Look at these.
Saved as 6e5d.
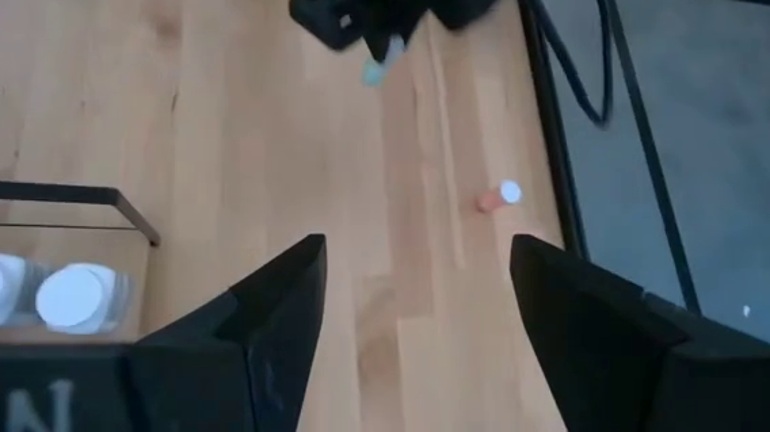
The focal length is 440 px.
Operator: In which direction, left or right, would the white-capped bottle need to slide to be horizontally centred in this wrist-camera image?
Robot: Right.
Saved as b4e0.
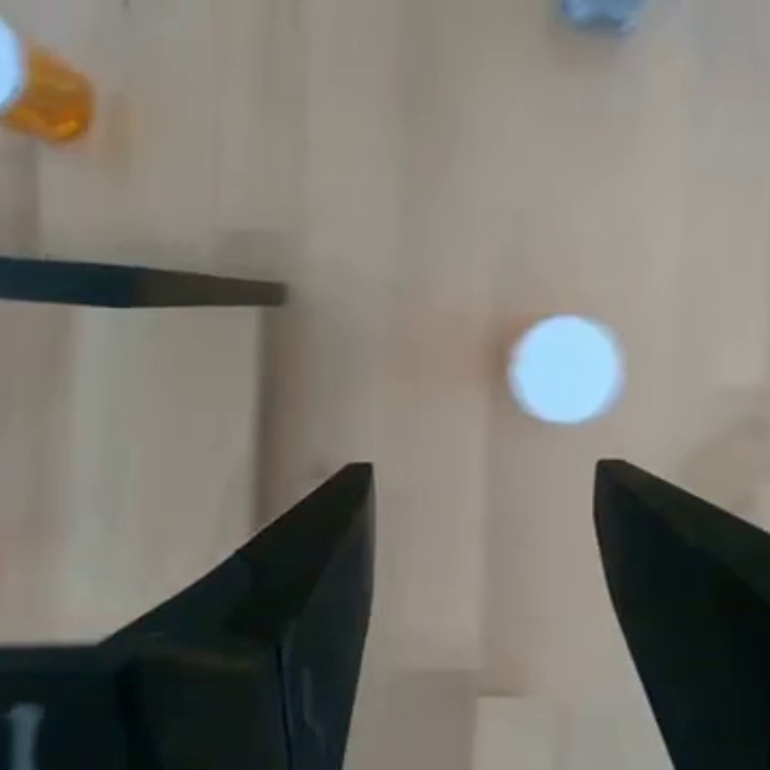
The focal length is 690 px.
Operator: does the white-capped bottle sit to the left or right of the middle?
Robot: Right.
